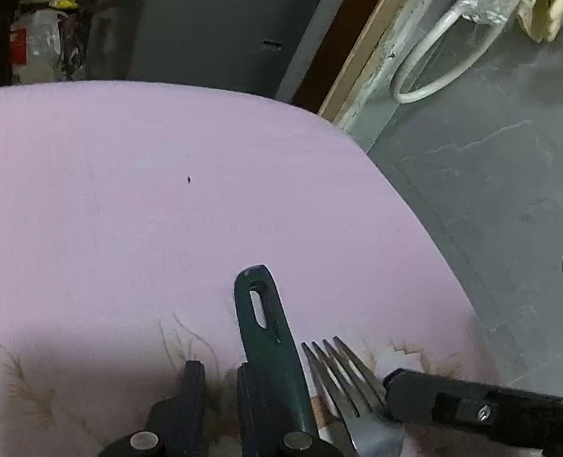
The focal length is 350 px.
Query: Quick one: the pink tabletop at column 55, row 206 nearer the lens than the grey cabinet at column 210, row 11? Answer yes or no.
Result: yes
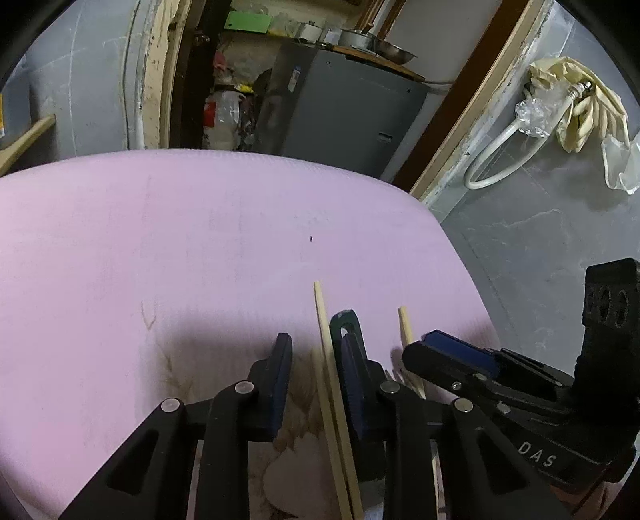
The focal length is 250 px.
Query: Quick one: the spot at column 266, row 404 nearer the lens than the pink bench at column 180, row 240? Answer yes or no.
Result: yes
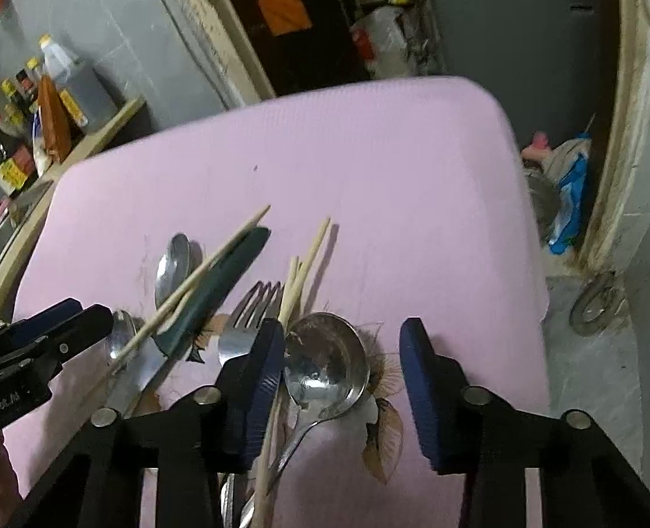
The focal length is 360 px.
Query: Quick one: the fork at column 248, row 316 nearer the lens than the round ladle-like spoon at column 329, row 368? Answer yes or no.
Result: no
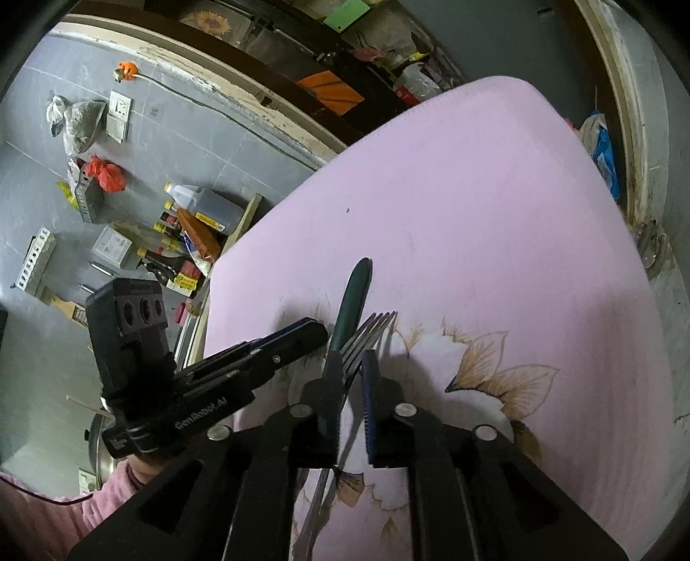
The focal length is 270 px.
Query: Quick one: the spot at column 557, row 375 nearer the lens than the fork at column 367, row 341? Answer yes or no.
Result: yes
